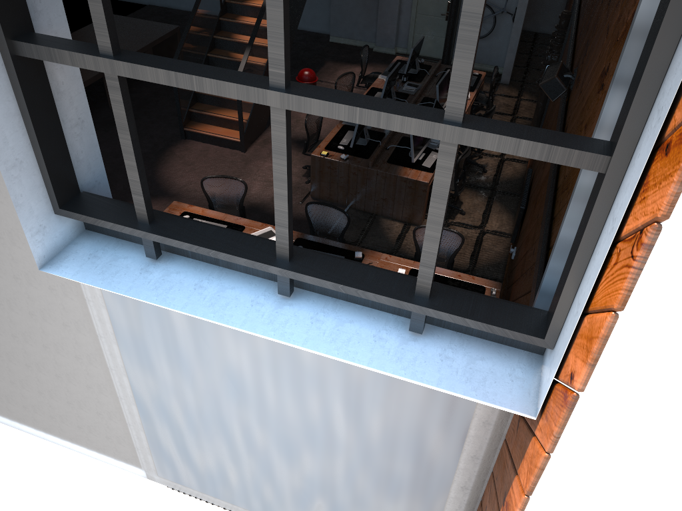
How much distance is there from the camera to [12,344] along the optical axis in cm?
468

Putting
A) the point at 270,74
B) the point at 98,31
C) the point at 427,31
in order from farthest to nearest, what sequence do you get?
the point at 427,31 → the point at 98,31 → the point at 270,74

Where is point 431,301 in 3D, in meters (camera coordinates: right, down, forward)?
(0.37, 0.19, 2.41)

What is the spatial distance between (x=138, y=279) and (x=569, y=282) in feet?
6.25

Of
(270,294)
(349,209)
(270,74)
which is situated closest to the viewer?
(270,74)

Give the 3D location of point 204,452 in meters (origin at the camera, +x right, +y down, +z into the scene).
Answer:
(-1.09, 1.56, 4.68)

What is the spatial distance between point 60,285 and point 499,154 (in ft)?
26.0

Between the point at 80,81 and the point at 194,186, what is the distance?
6.31 m

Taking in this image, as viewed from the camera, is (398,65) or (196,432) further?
(398,65)

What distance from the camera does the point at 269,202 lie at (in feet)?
28.7

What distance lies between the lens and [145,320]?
384 centimetres

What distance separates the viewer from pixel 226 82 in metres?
2.09

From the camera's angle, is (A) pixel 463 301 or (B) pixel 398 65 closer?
(A) pixel 463 301

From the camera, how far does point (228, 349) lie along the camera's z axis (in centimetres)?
372

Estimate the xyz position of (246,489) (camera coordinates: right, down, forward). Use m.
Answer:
(-0.78, 1.91, 4.83)

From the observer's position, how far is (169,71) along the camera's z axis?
2.14 metres

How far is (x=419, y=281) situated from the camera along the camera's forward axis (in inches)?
93.9

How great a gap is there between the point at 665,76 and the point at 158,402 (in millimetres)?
3973

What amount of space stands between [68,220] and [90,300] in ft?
3.69

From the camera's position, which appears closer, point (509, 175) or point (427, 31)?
point (509, 175)

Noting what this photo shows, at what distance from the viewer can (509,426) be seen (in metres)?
3.26

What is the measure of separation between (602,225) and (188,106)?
29.9 ft

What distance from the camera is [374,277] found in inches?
99.0
